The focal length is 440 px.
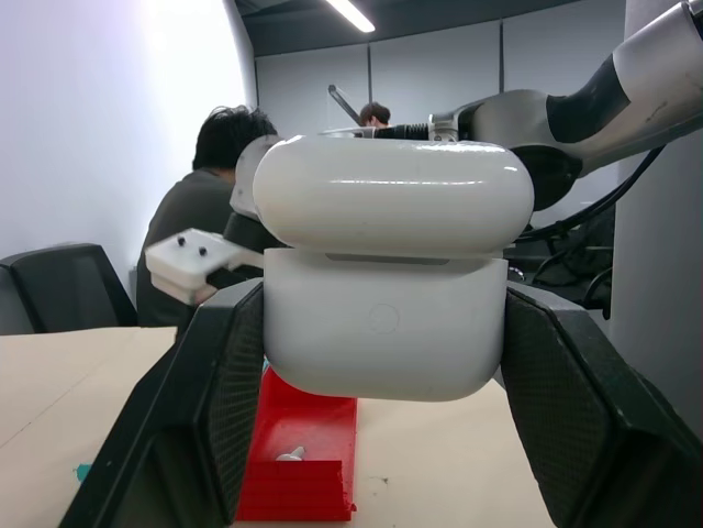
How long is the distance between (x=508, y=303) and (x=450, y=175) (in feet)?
0.104

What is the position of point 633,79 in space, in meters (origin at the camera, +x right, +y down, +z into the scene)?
(0.173, -0.115, 0.257)

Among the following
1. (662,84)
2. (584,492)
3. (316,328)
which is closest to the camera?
(584,492)

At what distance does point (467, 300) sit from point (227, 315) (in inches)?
1.76

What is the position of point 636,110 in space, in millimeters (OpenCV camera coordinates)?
(179, -98, 263)

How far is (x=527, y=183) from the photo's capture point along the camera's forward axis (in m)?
0.079

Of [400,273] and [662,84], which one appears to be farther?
[662,84]

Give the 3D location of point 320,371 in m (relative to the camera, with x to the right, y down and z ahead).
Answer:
(-0.006, 0.021, 0.087)

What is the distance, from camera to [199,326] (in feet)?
0.243

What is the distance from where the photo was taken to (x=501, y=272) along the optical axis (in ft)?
0.284

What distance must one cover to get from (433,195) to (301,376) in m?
0.045

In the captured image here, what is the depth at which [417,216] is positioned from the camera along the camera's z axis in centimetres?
7.6

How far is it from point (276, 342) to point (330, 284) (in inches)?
0.65

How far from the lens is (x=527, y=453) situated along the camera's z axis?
0.259 feet

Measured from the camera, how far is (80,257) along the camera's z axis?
0.935m

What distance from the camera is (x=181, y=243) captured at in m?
0.264

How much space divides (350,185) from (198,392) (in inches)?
1.65

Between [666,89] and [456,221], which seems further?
[666,89]

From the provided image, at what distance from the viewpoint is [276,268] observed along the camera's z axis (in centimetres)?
8.9

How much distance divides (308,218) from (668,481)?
0.066 metres

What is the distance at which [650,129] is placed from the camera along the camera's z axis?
26.9 centimetres

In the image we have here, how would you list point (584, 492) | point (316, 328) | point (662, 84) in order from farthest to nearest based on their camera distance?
point (662, 84)
point (316, 328)
point (584, 492)
